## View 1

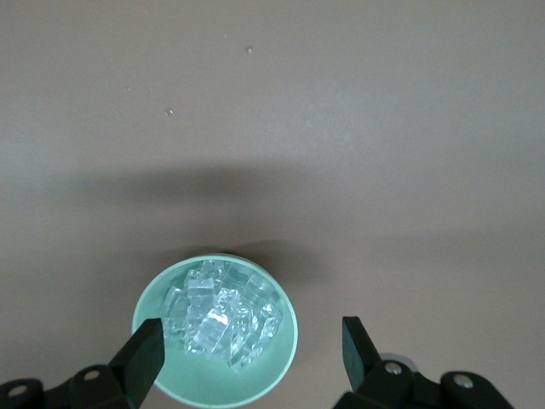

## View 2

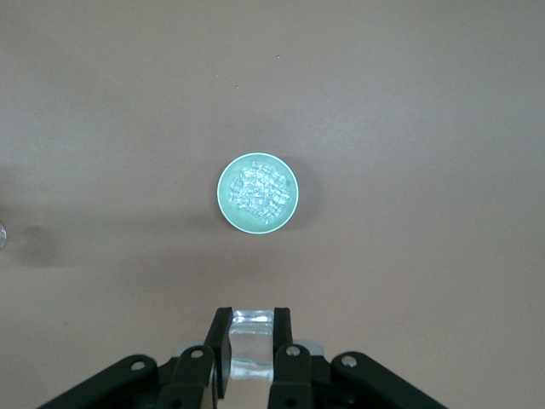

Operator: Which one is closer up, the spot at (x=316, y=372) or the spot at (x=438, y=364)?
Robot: Between the spot at (x=438, y=364) and the spot at (x=316, y=372), the nearer to the camera turns out to be the spot at (x=316, y=372).
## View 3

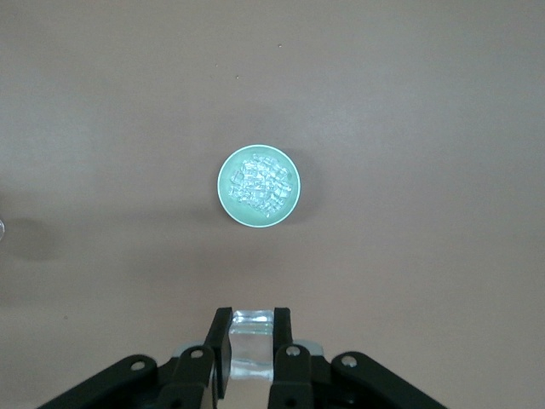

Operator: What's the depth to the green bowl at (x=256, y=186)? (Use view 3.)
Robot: The green bowl at (x=256, y=186) appears at a camera distance of 0.562 meters.
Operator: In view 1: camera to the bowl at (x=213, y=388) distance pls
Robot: The bowl at (x=213, y=388) has a depth from the camera of 0.293 meters.
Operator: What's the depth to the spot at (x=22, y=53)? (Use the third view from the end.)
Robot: The distance between the lens and the spot at (x=22, y=53) is 0.281 meters.
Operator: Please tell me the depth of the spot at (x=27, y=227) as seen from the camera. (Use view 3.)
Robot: The distance between the lens and the spot at (x=27, y=227) is 0.614 meters.
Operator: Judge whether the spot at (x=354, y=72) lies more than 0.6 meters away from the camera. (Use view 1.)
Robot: Nope.
